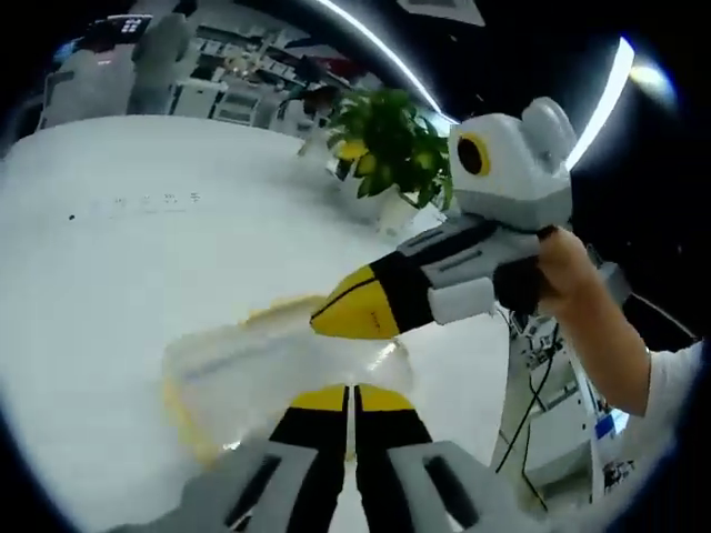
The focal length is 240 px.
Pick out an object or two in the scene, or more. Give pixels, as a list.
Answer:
- white sleeve (672, 383)

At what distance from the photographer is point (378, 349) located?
28.7 centimetres

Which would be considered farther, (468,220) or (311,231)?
(311,231)

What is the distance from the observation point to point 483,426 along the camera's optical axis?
272mm

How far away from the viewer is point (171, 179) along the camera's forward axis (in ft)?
0.924

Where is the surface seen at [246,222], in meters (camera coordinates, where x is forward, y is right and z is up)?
(0.318, -0.157, 0.079)

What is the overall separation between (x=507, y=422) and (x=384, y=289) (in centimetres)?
258.5

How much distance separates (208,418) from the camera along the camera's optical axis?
129 millimetres

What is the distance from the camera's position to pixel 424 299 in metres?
0.102

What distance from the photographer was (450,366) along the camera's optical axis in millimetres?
341

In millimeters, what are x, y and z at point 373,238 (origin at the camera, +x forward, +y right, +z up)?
(523, 50, 84)

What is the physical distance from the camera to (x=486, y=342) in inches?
18.90

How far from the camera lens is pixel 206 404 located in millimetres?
136

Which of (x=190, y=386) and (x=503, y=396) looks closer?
(x=190, y=386)

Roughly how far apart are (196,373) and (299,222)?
30.5cm

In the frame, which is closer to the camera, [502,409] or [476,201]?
[476,201]

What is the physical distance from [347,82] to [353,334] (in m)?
6.453

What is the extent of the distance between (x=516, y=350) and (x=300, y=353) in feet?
11.970
